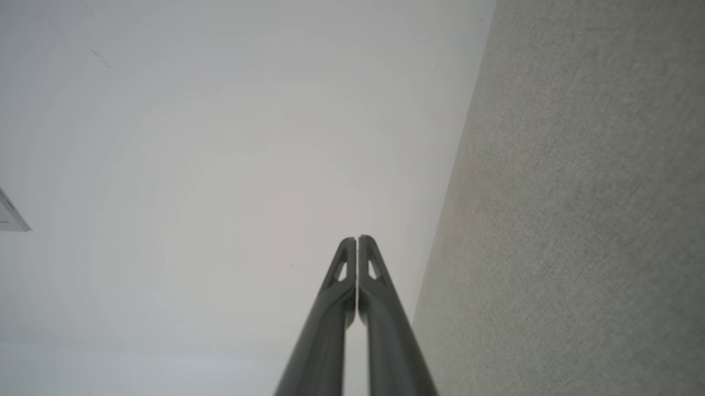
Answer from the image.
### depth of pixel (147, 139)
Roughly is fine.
51 centimetres

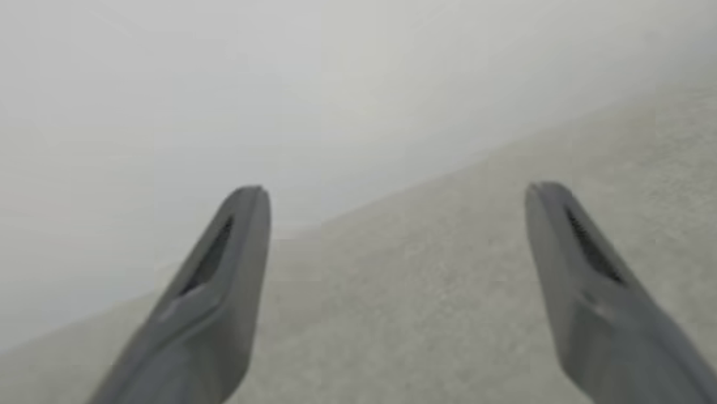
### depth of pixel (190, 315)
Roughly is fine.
8 centimetres

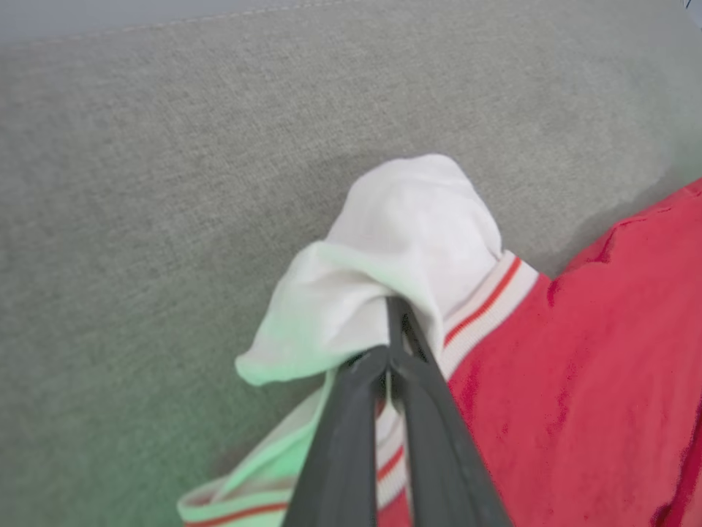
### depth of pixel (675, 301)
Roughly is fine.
22 centimetres

